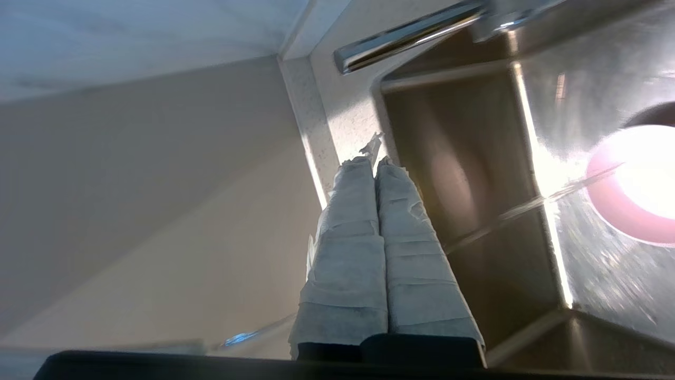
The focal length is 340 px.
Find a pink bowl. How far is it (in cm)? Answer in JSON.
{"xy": [632, 184], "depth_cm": 35.9}
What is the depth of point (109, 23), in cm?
32.7
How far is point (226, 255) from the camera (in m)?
0.549
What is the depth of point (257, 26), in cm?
42.9
